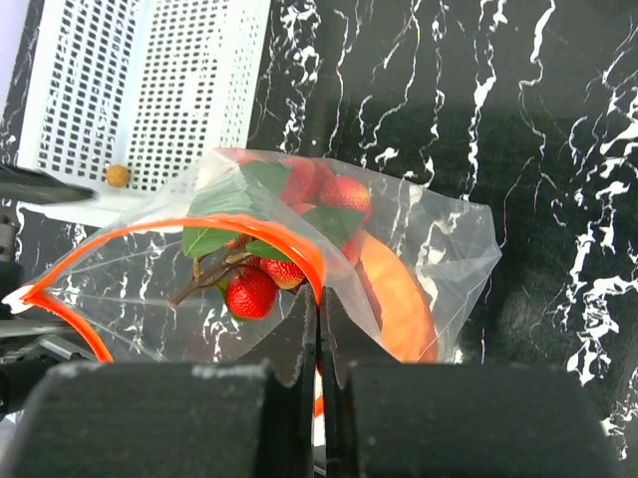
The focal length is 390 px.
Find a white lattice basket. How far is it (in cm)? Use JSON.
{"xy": [143, 84], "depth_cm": 50.6}
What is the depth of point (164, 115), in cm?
49.0
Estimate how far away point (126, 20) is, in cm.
50.8
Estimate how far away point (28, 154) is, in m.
0.428
